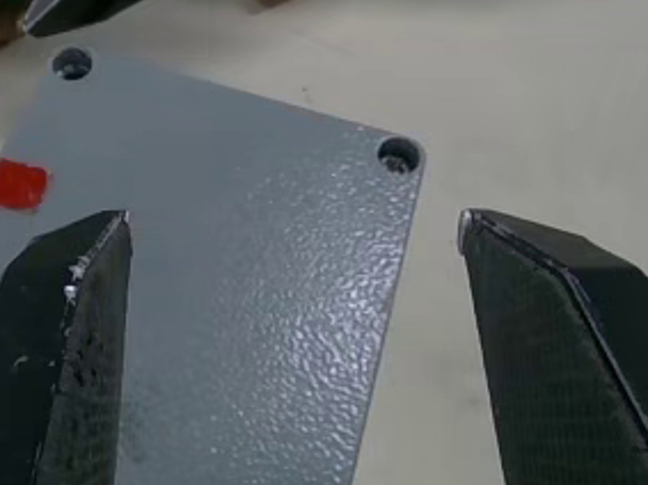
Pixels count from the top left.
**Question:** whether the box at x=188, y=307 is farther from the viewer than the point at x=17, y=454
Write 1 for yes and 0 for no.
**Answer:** 1

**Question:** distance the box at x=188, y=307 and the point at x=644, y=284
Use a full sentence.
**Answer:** A straight line from the box at x=188, y=307 to the point at x=644, y=284 would be 7.9 cm long.

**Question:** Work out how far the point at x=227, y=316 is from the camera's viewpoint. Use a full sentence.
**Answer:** The distance from the camera to the point at x=227, y=316 comes out to 14.2 cm.

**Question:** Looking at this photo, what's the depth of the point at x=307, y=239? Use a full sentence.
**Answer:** From the look of it, the point at x=307, y=239 is 15.1 cm from the camera.

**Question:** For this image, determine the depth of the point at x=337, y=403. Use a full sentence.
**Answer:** The z-distance from the camera to the point at x=337, y=403 is 13.8 cm.

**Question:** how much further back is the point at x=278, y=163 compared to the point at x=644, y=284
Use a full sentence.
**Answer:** Compared with the point at x=644, y=284, the point at x=278, y=163 is farther from the lens by 7.9 cm.

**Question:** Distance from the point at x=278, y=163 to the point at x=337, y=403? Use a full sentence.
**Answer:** From the point at x=337, y=403 to the point at x=278, y=163 it is 4.3 cm.

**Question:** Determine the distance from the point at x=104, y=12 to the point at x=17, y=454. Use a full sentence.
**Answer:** The 3D distance between the point at x=104, y=12 and the point at x=17, y=454 comes to 16.2 cm.

